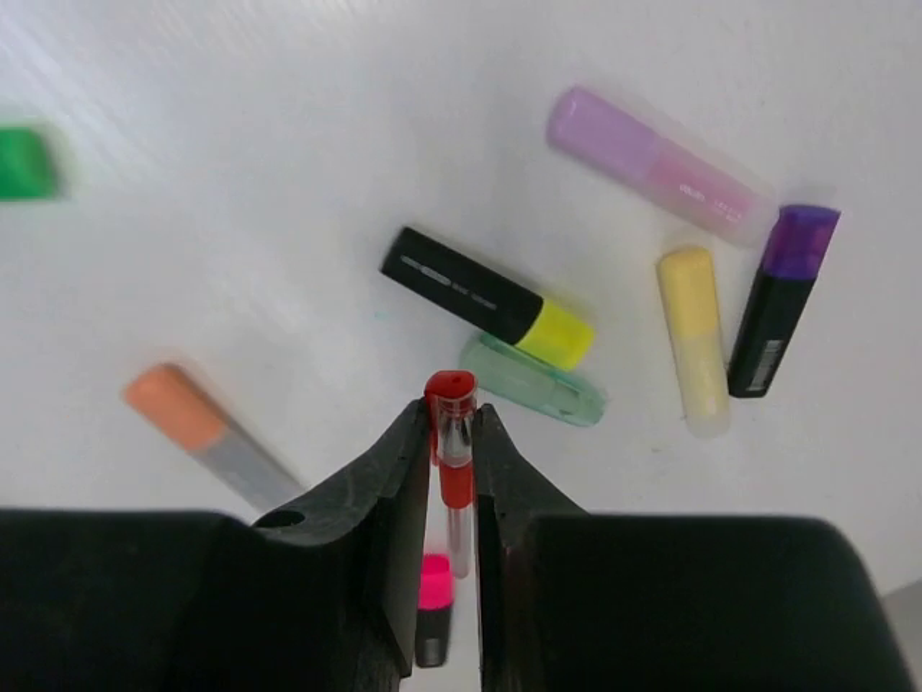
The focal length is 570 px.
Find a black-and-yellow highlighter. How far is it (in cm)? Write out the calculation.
Pixel: (487, 296)
Edge pixels: (388, 250), (587, 350)
Apparent size = sqrt((587 - 388)^2 + (350 - 250)^2) = 223 px
True size: about 10.5 cm
Depth = focal length * true size / apparent size = 570 * 10.5 / 223 = 26.8 cm
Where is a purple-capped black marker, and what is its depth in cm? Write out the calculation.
Pixel: (782, 296)
Edge pixels: (740, 397), (812, 205)
Apparent size = sqrt((812 - 740)^2 + (397 - 205)^2) = 205 px
True size: about 10.5 cm
Depth = focal length * true size / apparent size = 570 * 10.5 / 205 = 29.2 cm
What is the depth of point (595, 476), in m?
0.34
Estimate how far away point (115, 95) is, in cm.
21.0
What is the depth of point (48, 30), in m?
0.20
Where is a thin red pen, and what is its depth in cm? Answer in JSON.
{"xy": [455, 469], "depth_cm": 15.5}
